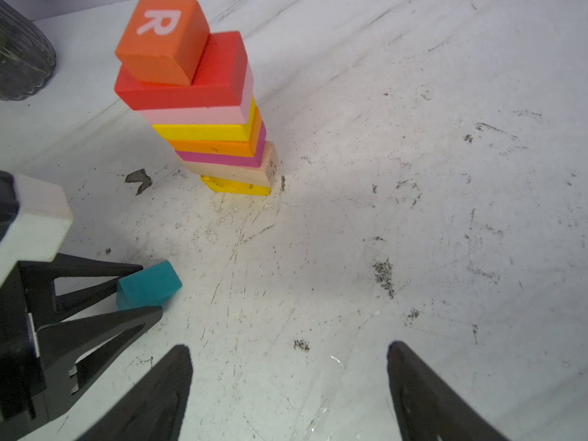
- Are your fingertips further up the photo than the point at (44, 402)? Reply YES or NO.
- YES.
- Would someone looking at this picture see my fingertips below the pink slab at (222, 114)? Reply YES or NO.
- YES.
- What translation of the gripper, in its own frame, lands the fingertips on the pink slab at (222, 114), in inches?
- Shift 1.2 inches left, 2.9 inches up and 3.0 inches forward.
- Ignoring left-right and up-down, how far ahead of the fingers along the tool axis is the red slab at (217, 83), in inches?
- 2.5 inches more.
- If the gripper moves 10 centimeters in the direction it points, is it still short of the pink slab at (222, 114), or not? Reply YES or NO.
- NO
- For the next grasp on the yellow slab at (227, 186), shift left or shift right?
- Confirmed: left.
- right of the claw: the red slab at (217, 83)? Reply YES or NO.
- NO
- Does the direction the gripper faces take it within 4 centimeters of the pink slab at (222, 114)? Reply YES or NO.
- NO
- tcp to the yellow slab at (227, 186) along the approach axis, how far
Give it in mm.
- About 152 millimeters, forward only.
